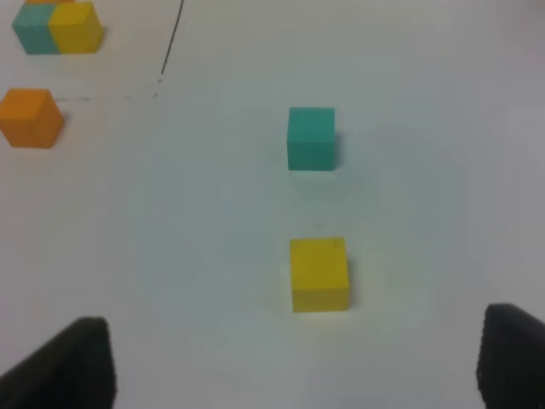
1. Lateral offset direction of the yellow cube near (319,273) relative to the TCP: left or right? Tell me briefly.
The yellow cube near (319,273)? right.
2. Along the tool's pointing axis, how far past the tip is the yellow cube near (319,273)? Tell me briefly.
Around 21.1 cm to go.
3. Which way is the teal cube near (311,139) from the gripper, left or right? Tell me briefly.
That's right.
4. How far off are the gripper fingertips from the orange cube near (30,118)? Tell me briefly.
My estimate: 41.5 cm.
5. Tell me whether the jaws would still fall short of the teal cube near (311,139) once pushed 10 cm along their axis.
Yes.
